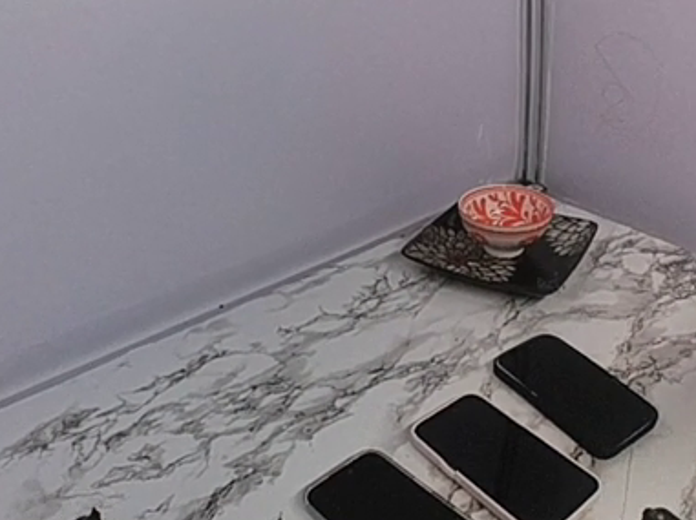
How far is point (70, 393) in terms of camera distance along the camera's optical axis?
1.853 feet

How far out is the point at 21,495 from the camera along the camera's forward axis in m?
0.448

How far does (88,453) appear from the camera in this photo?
49.2 centimetres

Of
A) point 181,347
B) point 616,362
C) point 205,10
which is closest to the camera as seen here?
point 616,362

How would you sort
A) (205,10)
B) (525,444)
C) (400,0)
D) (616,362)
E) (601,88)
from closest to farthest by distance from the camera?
(525,444) → (616,362) → (205,10) → (400,0) → (601,88)

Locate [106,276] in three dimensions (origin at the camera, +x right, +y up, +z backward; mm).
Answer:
(-252, -18, -613)

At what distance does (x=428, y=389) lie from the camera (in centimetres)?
54.2

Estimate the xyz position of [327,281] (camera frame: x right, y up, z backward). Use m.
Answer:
(-0.023, -0.025, -0.717)

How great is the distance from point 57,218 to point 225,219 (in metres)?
0.190

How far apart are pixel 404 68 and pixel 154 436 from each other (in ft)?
1.737

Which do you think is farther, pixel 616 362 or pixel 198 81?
pixel 198 81

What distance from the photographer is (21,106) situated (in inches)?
19.81

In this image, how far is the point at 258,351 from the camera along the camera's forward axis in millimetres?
612

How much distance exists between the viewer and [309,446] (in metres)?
0.492

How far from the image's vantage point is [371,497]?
0.428 metres

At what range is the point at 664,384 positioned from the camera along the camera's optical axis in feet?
1.663

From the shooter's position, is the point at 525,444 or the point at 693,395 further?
the point at 693,395

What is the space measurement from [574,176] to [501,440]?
0.587 metres

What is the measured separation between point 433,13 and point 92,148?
0.463 meters

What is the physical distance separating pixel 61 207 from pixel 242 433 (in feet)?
0.919

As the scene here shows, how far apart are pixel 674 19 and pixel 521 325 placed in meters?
0.463

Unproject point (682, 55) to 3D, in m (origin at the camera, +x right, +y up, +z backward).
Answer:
(0.438, 0.266, -0.696)

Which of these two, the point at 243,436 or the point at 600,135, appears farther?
the point at 600,135
